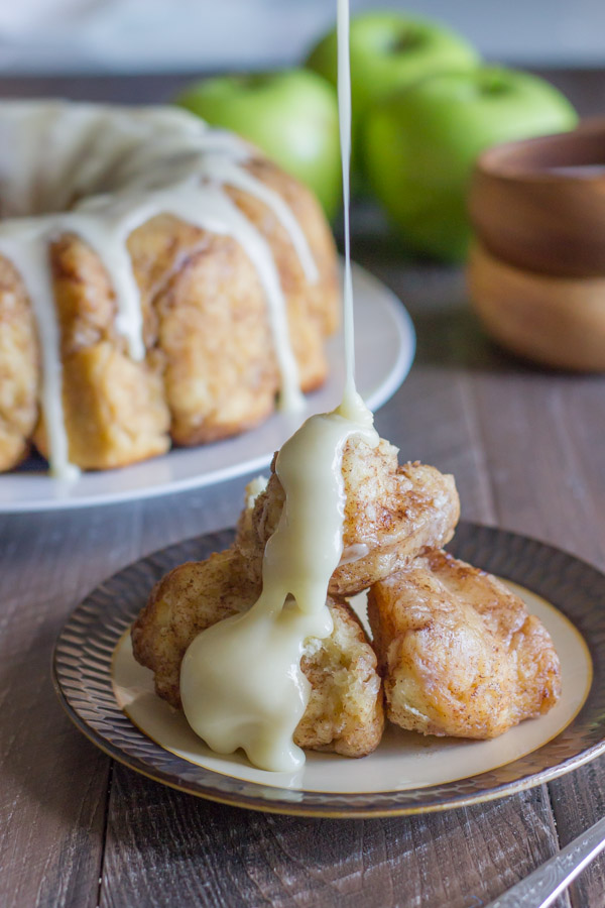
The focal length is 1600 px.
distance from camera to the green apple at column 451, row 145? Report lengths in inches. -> 23.3
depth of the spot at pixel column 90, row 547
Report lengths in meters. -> 0.402
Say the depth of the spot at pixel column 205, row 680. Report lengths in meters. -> 0.285
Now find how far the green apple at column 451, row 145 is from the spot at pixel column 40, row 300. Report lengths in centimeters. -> 22.3
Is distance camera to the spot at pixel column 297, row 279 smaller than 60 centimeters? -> Yes.
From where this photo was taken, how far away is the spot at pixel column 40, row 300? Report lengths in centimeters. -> 42.2
